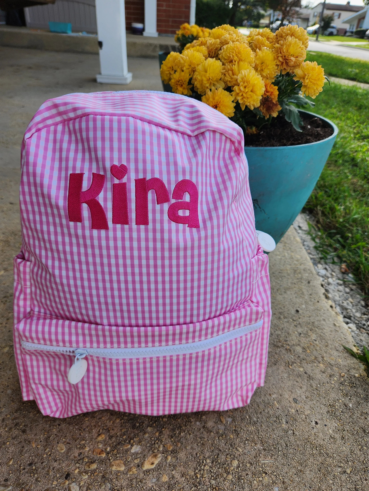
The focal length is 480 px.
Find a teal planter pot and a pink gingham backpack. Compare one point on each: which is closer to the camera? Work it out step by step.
Teal planter pot: pixel (281, 177), depth ≈ 80.3 cm
Pink gingham backpack: pixel (137, 258), depth ≈ 55.5 cm
Depths: 55.5 < 80.3
Closer: pink gingham backpack
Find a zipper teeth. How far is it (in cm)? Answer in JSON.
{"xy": [150, 349], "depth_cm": 58.3}
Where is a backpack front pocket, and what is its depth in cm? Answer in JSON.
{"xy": [139, 368], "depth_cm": 58.9}
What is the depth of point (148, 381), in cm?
60.0
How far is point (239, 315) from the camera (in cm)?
61.0
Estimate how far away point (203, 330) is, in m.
0.589
